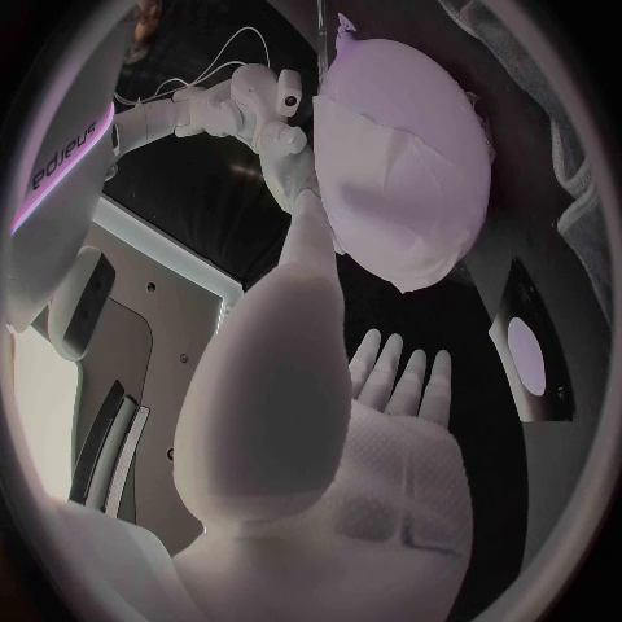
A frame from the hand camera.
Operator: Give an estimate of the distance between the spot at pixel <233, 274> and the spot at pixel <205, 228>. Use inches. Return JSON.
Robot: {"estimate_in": 17.7}
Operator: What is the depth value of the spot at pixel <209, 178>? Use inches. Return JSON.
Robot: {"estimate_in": 35.2}
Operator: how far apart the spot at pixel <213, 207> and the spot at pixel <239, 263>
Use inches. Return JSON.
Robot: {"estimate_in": 18.4}
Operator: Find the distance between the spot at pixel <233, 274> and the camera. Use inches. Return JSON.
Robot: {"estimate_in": 60.0}
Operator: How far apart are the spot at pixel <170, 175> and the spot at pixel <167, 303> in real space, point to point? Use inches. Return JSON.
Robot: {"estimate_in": 29.3}
